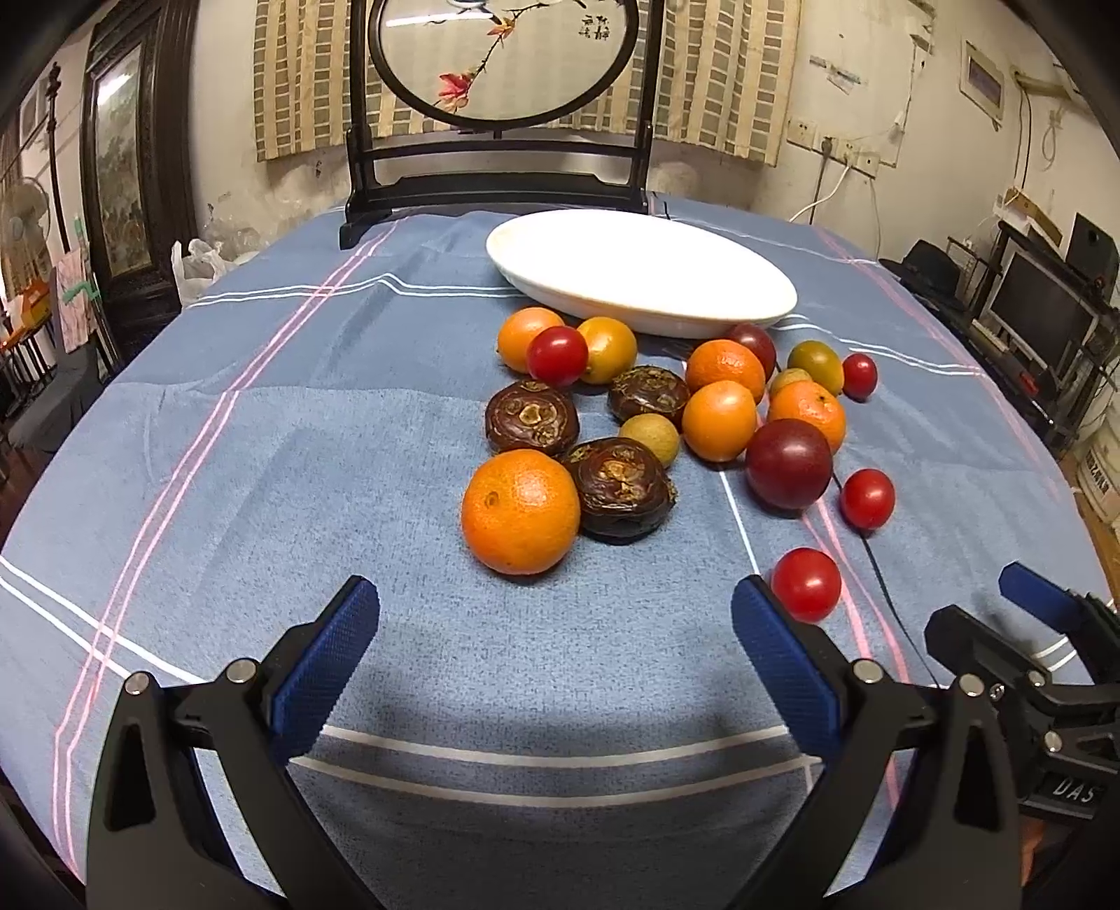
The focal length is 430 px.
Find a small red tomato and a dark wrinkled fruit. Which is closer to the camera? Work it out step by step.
Small red tomato: pixel (806, 576), depth ≈ 13.1 cm
Dark wrinkled fruit: pixel (628, 494), depth ≈ 15.6 cm
Comparison: 13.1 < 15.6
Closer to the camera: small red tomato
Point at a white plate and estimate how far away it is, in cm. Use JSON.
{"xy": [674, 279], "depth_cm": 34.8}
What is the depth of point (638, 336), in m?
0.272
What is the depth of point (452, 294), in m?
0.307
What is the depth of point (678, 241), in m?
0.393
